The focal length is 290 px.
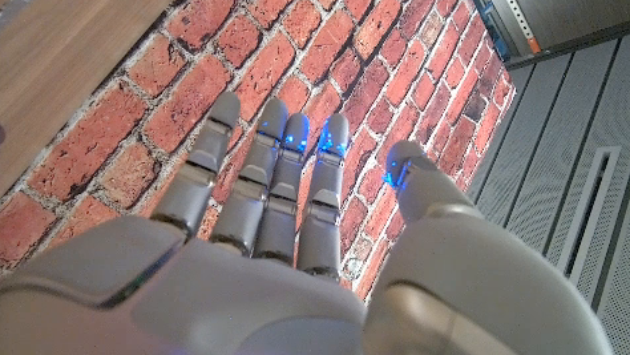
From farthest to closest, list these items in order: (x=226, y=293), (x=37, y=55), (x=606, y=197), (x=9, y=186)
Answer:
(x=606, y=197), (x=9, y=186), (x=37, y=55), (x=226, y=293)

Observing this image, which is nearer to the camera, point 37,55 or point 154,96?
point 37,55

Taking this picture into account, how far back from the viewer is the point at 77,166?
418 millimetres

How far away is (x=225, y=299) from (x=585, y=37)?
8.046 feet

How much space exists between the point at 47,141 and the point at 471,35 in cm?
102.8

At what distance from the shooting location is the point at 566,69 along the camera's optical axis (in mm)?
1780

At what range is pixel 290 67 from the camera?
0.596 m

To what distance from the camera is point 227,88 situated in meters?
0.531

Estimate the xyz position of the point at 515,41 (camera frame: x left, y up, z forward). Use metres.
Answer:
(-1.288, 0.807, 2.011)

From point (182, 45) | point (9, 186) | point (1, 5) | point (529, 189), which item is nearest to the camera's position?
point (1, 5)

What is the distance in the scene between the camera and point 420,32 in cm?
78.9

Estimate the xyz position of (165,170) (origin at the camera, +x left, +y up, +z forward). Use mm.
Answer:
(247, 10, 475)

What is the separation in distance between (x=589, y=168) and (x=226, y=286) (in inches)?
70.70

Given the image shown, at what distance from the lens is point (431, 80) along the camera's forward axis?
811 millimetres

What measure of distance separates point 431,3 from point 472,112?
31.0cm

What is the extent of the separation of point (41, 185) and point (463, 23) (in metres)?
1.030

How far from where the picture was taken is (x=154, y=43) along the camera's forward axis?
1.560ft

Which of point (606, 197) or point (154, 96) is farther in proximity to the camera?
point (606, 197)

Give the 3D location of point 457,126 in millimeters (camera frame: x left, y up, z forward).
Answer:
(-408, 133, 876)

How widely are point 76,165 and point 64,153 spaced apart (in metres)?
0.021

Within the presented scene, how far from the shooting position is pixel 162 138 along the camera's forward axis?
474 millimetres

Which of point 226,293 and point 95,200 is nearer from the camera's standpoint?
point 226,293

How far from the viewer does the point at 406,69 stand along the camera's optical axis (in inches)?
29.86
